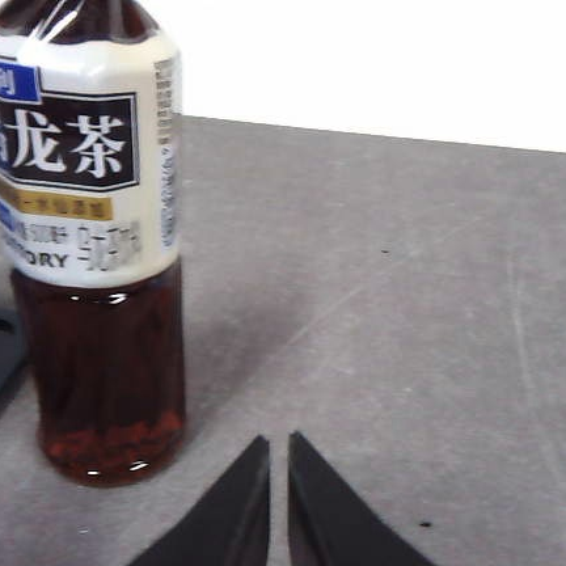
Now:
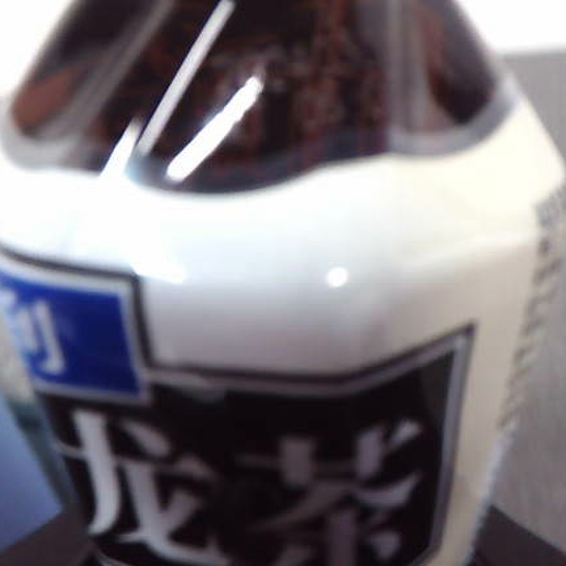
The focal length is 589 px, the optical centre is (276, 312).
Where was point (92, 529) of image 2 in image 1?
on the gripper
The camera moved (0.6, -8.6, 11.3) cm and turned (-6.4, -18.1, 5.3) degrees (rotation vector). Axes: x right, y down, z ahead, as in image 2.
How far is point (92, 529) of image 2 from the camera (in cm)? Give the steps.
In image 1: it moves with the camera, so can't triangulate
Estimated depth ~ 6.5 cm
